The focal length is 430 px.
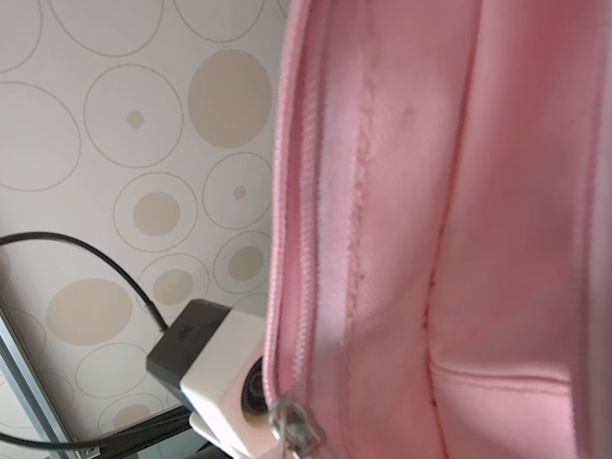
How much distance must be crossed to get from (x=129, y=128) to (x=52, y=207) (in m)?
0.120

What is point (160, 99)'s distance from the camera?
0.479 metres

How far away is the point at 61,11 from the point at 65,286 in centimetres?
28.5

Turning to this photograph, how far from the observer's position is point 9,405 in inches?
21.12

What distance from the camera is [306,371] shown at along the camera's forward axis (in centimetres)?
9.1

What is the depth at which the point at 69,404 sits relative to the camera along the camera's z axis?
59.3 cm

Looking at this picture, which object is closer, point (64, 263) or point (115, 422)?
point (64, 263)

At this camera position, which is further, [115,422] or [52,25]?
[115,422]

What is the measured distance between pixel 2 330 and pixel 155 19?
0.366 m

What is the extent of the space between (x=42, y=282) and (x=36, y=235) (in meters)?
0.063

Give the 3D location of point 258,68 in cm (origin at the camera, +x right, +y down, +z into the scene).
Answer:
(-5.7, -17.1, 51.7)

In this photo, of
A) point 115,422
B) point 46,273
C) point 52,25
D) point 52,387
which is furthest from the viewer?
point 115,422

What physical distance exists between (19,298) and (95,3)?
0.320 metres

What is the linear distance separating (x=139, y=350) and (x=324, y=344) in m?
0.598

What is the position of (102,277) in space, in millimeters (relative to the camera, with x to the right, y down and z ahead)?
(-263, 59, 534)

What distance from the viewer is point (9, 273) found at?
47.4cm

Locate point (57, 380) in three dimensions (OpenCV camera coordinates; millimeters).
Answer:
(-350, 198, 565)

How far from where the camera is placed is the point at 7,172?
0.433 m

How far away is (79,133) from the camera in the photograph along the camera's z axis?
0.452 meters

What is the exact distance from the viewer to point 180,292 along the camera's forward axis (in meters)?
0.604

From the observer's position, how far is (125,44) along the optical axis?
0.441 meters

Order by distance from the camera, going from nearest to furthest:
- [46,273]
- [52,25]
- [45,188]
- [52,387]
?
[52,25], [45,188], [46,273], [52,387]

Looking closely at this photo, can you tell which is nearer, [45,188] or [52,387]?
[45,188]
